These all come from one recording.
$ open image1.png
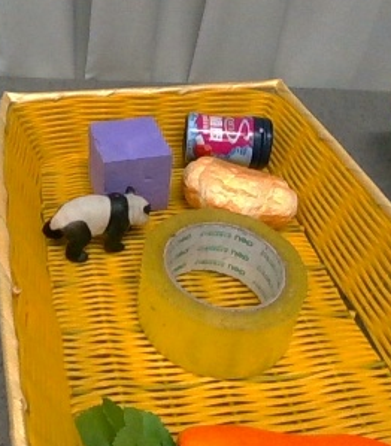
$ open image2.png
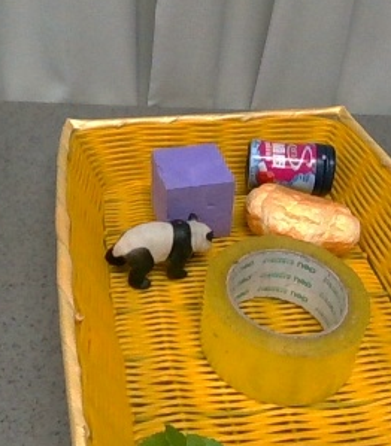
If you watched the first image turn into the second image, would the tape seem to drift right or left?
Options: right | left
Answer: right
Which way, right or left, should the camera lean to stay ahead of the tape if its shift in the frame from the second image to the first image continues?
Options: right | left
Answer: left
